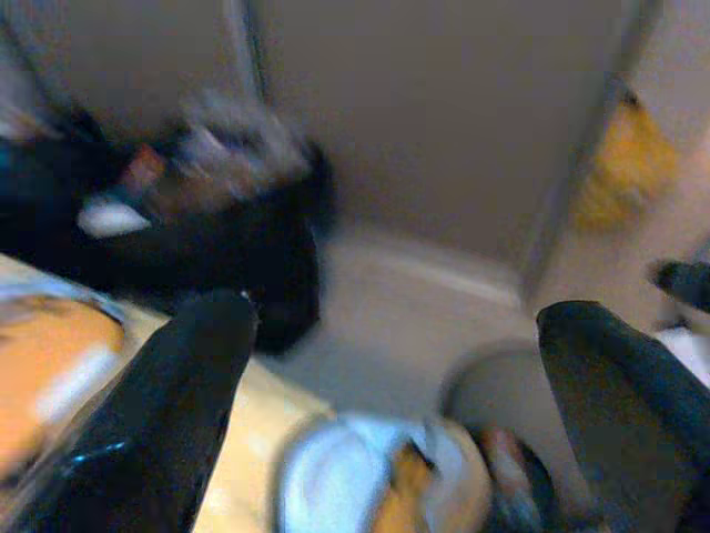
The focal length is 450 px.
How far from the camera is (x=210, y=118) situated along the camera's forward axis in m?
0.924

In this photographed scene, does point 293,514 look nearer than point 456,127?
Yes

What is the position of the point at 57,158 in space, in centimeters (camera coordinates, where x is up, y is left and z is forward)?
(24.6, 67.5, 99.8)

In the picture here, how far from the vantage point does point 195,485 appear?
0.074 m

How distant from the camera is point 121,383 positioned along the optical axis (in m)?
0.067

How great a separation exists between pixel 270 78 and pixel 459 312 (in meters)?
0.659

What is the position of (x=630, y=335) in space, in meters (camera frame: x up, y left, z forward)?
(-0.012, -0.048, 0.079)

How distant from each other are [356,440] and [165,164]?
0.812 m

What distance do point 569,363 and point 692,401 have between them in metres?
0.027

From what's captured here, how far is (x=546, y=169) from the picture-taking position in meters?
0.890

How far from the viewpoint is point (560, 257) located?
1033mm

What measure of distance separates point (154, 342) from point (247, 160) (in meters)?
0.859

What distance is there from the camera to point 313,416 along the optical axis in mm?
246

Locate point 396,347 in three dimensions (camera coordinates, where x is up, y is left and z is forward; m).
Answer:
(-0.170, -0.081, 0.968)

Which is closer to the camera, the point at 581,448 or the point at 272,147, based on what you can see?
the point at 581,448

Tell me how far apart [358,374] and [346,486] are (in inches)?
27.31

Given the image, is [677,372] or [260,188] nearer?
[677,372]

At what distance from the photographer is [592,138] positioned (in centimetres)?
83.3

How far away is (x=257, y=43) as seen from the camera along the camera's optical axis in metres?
0.917

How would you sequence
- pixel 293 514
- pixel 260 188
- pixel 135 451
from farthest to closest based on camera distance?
pixel 260 188 > pixel 293 514 > pixel 135 451

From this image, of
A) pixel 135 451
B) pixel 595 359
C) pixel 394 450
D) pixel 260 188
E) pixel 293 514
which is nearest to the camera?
pixel 135 451

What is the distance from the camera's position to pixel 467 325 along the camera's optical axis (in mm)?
986

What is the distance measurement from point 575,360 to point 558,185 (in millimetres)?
909
